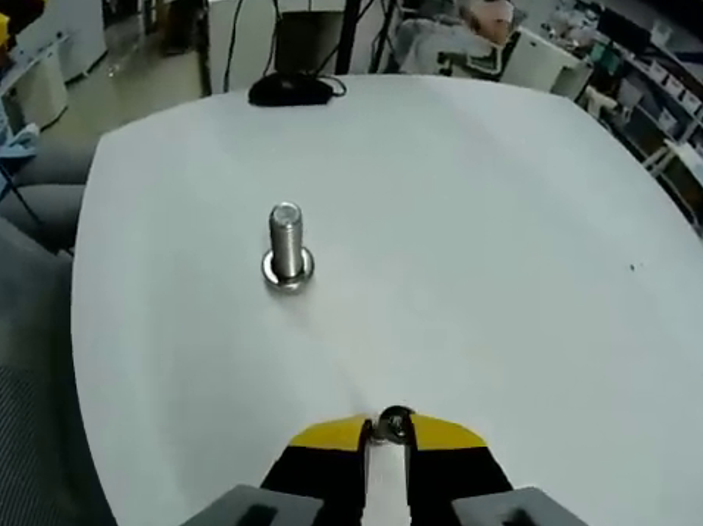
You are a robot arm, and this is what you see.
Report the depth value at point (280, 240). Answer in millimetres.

178 mm

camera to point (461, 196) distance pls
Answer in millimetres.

304 mm

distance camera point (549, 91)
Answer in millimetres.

2711 mm

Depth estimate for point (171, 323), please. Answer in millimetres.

191 mm

